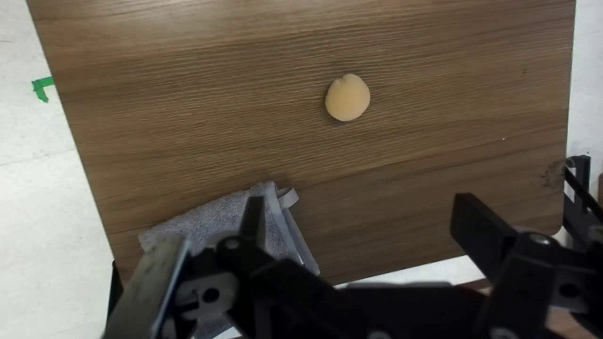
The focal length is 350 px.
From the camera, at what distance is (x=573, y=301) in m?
0.114

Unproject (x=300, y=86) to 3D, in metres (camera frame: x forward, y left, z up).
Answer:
(0.434, 0.001, 0.106)

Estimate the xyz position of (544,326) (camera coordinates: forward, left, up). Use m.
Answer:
(0.071, -0.050, -0.032)

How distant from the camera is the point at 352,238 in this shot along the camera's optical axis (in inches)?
19.79

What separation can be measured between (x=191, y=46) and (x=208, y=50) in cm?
2.0

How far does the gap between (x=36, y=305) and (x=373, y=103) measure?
4.782 feet

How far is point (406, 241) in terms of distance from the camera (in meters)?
0.516

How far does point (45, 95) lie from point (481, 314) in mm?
1334

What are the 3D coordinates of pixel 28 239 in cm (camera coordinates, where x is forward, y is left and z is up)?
(119.6, 94.2, -24.1)

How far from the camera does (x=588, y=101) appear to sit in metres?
1.262

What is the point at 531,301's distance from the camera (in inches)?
3.18

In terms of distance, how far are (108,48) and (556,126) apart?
598 mm

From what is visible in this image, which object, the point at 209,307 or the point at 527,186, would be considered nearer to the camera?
the point at 209,307

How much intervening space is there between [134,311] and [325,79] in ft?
1.277

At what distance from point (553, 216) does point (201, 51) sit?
22.08 inches

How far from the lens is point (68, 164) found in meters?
1.145

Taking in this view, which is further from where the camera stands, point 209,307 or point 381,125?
point 381,125

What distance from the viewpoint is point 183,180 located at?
17.37 inches

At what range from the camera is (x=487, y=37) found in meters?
0.451

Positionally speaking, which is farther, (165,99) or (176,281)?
(165,99)

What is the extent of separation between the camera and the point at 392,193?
1.620 feet
